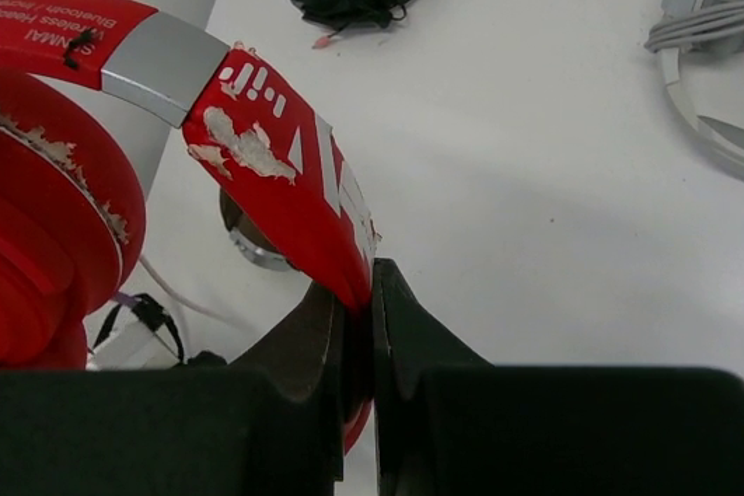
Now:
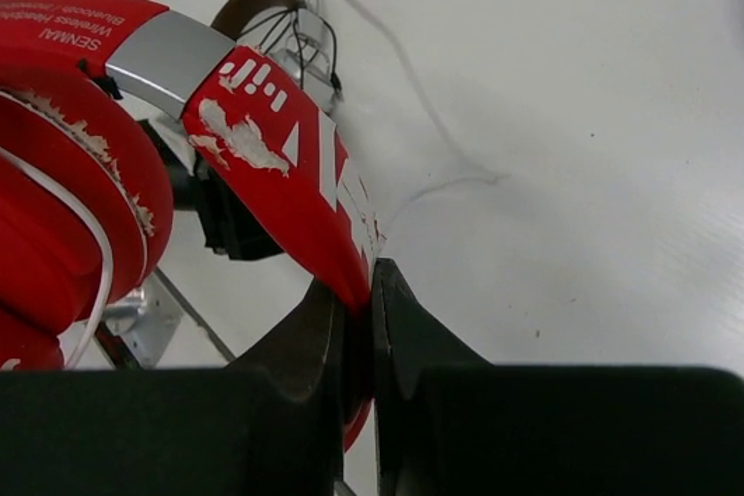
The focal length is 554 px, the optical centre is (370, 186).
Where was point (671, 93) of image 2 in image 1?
[612, 174]
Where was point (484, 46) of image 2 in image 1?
[451, 153]
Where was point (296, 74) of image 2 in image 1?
hidden
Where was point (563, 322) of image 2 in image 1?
hidden
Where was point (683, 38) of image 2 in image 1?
[612, 126]
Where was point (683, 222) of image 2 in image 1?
[641, 289]
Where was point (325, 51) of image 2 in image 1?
hidden
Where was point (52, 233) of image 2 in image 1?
moved
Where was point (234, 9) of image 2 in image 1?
hidden
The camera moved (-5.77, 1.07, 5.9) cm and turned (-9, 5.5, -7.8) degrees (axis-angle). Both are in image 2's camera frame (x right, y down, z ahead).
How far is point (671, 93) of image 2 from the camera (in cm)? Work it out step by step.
In image 1: (612, 174)
Lens distortion: small
Corrected for the turn = (612, 174) rotated by (9, -5.5, 7.8) degrees = (559, 117)
Disparity in x = 559 - 671 = -112 px
Pixels from centre = 559 - 370 = 189 px
Depth = (focal length × move right - pixels from centre × move ahead) / disparity = (554 × (-5.77) - 189 × 5.9) / (-112) = (-3196.58 - 1115.1) / (-112) = -4311.68 / (-112) = 38.5 cm
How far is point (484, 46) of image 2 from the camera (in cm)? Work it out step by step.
In image 1: (451, 153)
Lens distortion: small
Corrected for the turn = (451, 153) rotated by (9, -5.5, 7.8) degrees = (408, 73)
Disparity in x = 408 - 484 = -76 px
Pixels from centre = 408 - 370 = 38 px
Depth = (focal length × move right - pixels from centre × move ahead) / disparity = (554 × (-5.77) - 38 × 5.9) / (-76) = (-3196.58 - 224.2) / (-76) = -3420.78 / (-76) = 45.0 cm
